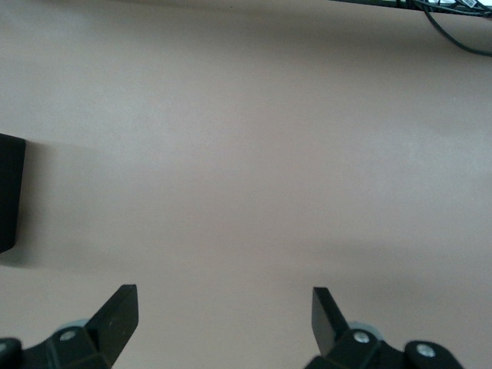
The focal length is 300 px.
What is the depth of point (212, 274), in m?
0.577
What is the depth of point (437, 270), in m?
0.564
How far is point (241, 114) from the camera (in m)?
0.565
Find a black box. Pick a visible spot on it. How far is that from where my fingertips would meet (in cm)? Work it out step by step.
Where the fingertips would meet: pixel (228, 294), depth ≈ 16.4 cm
Black box: pixel (12, 146), depth ≈ 54.0 cm
Ahead = object depth - fingertip depth = 54.0 - 16.4 = 37.6 cm
Right of the fingertips ≈ -42.0 cm
Down from the fingertips ≈ -13.2 cm
Straight-line distance = √(ahead² + right² + down²) = √(37.6² + (-42.0)² + (-13.2)²) = 57.9 cm
